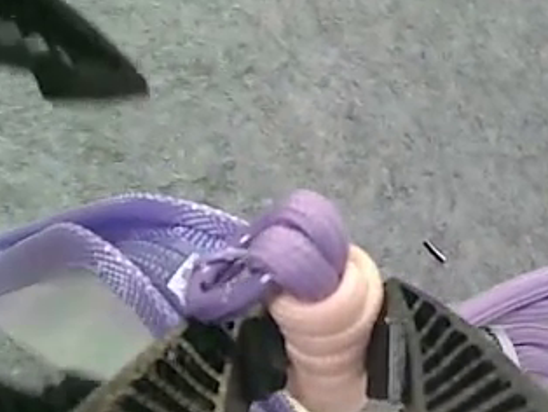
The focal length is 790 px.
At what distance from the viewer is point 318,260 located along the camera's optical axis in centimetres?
11.8

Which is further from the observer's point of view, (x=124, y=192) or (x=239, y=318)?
(x=124, y=192)

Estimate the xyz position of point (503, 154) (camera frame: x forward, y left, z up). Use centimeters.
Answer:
(44.6, -13.2, 2.9)

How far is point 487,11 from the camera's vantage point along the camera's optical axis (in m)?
0.48

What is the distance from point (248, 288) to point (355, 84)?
0.34m

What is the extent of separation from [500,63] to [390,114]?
85 mm

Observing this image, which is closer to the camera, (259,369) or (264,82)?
(259,369)

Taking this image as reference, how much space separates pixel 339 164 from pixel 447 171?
63mm

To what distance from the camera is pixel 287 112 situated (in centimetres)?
42.7

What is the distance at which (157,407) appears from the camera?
10.3 centimetres

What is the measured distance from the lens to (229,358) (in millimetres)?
116

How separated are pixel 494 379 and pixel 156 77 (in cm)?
34.3

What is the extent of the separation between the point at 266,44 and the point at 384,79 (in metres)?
0.07

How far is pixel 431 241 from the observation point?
418 millimetres

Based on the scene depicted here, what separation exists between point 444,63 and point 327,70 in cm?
7.4

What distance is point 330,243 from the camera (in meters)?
0.12

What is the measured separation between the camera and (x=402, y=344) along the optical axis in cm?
11.7

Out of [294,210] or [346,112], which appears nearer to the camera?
[294,210]

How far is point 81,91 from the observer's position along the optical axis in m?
0.17

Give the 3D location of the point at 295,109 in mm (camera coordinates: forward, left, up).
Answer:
(428, -12, 53)

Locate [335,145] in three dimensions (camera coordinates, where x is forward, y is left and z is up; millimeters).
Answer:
(426, -33, 32)
